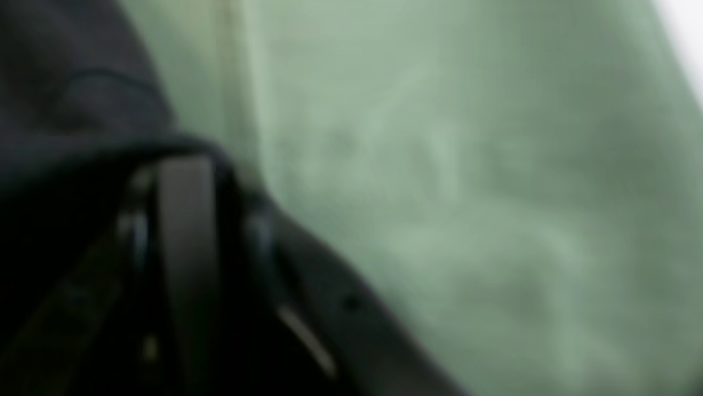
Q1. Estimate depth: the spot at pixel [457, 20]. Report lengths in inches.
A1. Somewhere near 10.7 inches.

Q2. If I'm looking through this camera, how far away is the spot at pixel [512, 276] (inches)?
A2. Looks like 9.0 inches.

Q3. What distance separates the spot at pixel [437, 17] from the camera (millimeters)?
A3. Looks like 271 millimeters.

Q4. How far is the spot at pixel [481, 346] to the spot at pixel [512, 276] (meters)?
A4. Close to 0.027 meters.

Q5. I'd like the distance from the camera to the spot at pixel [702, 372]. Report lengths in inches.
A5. The spot at pixel [702, 372] sits about 8.7 inches away.

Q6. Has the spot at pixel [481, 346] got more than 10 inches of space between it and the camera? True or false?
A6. false

